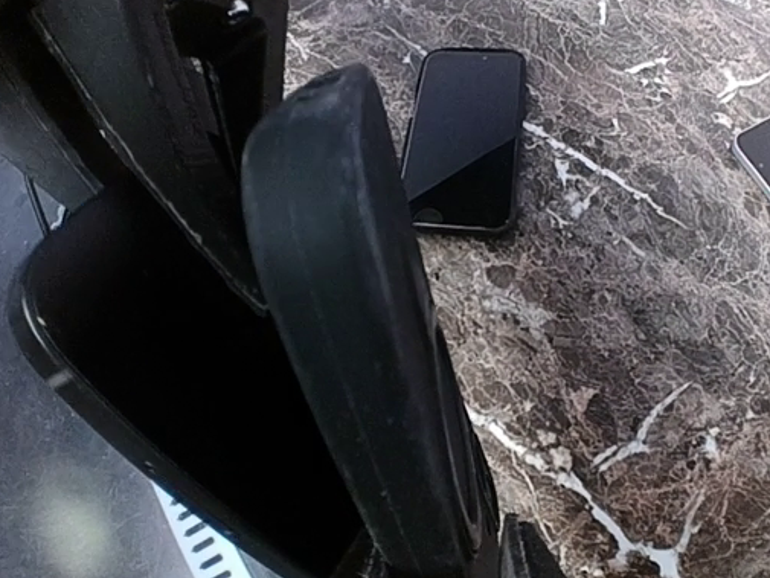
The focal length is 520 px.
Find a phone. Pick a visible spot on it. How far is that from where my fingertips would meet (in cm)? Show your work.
Where the fingertips would meet: pixel (446, 545), depth ≈ 9.4 cm
Phone: pixel (461, 168), depth ≈ 32.4 cm
Forward = object depth - fingertip depth = 32.4 - 9.4 = 23.0 cm
Right of the fingertips ≈ 1.0 cm
Down from the fingertips ≈ -12.2 cm
Total distance = sqrt(forward^2 + right^2 + down^2) = sqrt(23.0^2 + 1.0^2 + (-12.2)^2) = 26.1 cm
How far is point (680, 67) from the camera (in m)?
0.346
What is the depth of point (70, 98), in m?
0.075
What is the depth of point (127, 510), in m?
0.274
